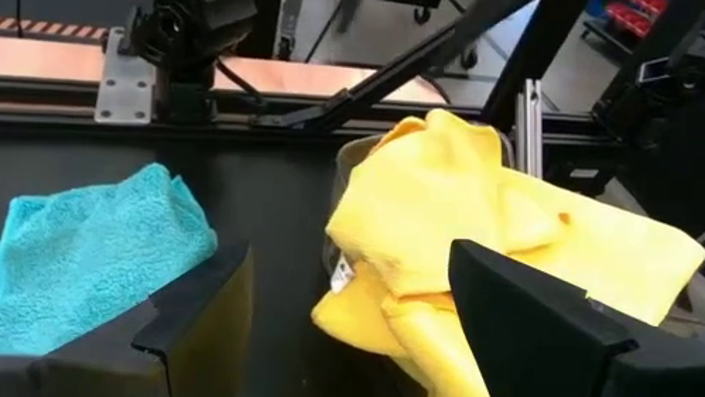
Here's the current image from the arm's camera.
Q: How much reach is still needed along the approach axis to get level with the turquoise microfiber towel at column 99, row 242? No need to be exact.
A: The turquoise microfiber towel is 180 mm ahead.
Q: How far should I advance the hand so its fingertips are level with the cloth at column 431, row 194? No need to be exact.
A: Something like 141 mm.
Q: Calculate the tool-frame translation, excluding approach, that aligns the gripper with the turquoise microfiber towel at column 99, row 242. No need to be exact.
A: It's 154 mm to the left and 83 mm down.
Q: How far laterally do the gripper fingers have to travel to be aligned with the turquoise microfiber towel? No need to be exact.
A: About 154 mm to the left.
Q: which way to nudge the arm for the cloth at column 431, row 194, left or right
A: Right, as far as I can tell.
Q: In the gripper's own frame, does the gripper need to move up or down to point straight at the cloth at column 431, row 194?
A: In gripper coordinates, pointing straight at the cloth at column 431, row 194 requires the gripper to move down.
